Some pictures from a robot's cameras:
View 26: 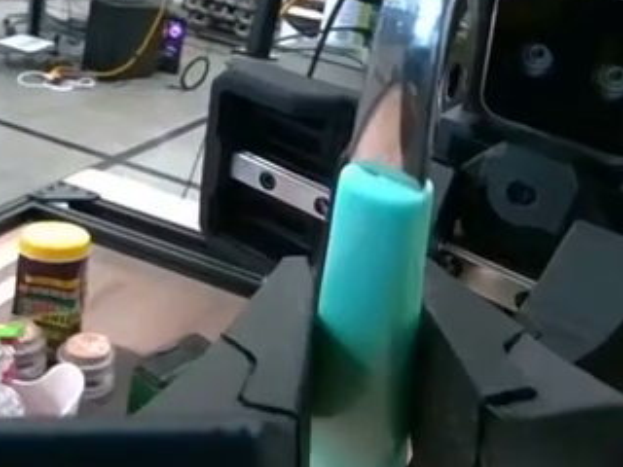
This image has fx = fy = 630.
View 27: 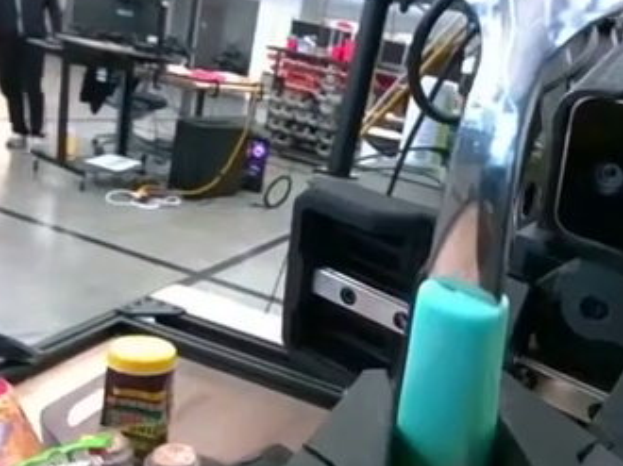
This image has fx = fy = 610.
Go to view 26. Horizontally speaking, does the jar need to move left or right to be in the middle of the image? right
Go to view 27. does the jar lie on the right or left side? left
